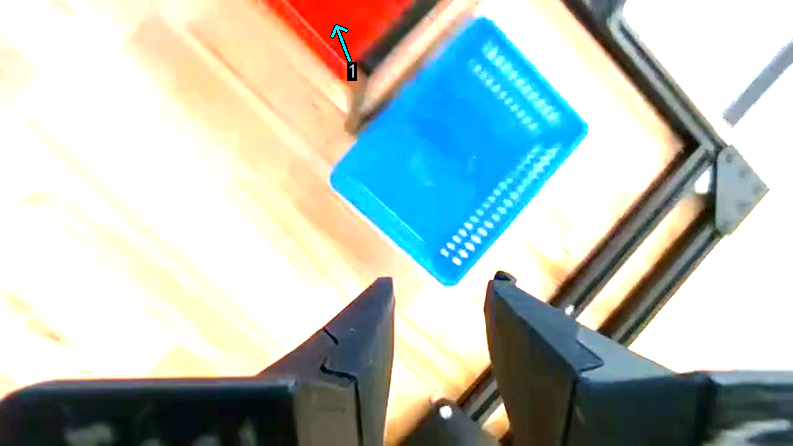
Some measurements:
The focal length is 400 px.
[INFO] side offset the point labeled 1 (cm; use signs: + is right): -6
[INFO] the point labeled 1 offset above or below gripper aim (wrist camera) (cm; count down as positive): -9
